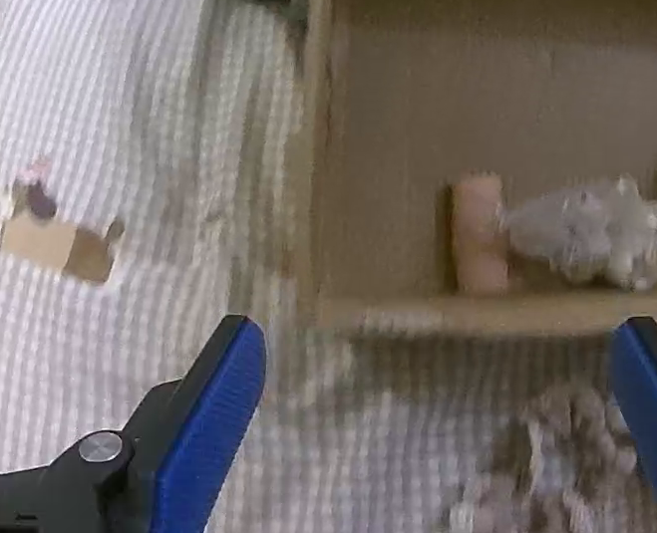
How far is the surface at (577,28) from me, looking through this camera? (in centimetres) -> ~26.4 centimetres.
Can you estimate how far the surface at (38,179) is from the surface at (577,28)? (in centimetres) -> ~27.2 centimetres.
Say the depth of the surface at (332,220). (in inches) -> ~10.5 inches.
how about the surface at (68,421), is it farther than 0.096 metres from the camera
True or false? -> True.
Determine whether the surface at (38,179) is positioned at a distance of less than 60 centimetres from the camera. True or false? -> True.
